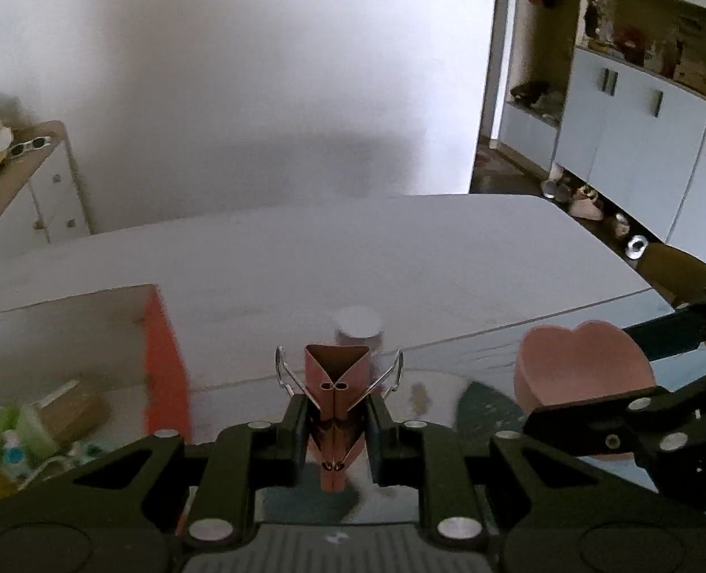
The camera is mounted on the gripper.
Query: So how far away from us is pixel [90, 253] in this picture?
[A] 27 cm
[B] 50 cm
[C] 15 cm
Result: B
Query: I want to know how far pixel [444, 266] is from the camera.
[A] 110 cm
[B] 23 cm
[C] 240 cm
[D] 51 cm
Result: D
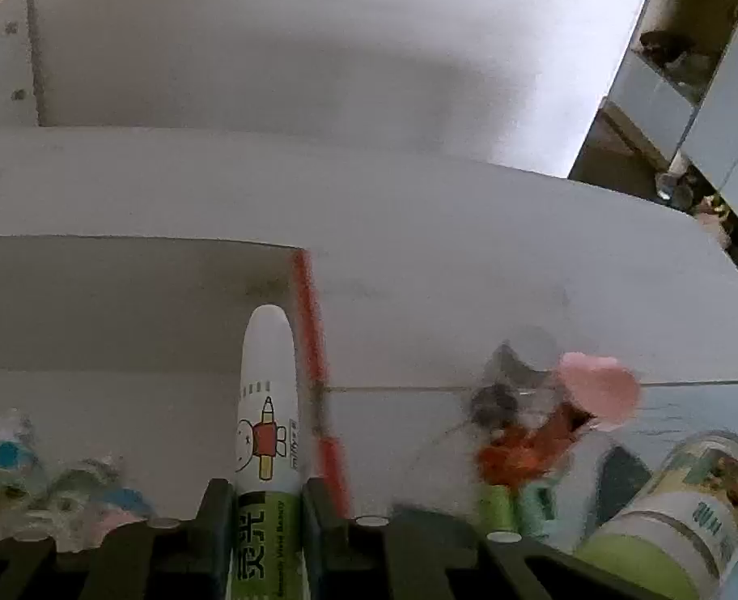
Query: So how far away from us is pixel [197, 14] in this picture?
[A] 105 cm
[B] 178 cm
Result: A
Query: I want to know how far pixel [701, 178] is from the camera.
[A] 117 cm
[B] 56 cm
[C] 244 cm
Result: C
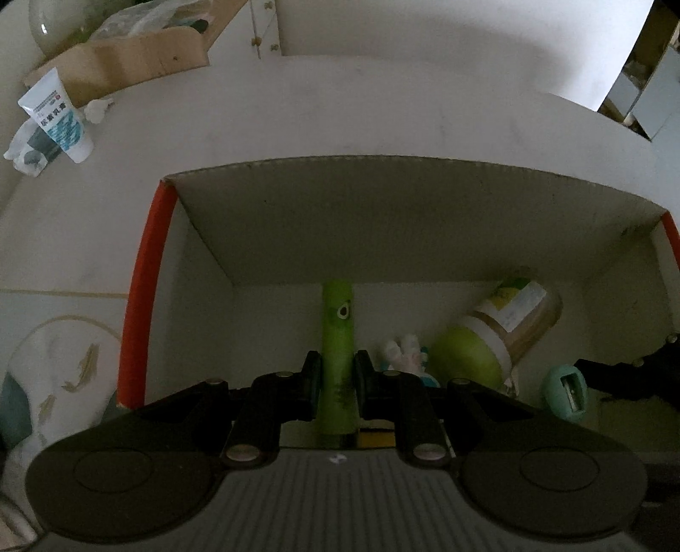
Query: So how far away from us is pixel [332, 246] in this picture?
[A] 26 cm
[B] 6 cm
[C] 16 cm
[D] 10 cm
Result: C
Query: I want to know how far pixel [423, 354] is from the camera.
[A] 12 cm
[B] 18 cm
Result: B
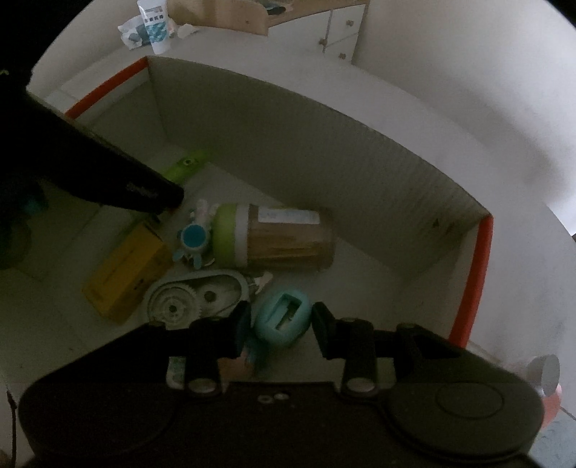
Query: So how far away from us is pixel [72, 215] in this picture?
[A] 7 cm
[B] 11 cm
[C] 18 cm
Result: C
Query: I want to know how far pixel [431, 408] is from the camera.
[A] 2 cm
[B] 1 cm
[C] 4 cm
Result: C
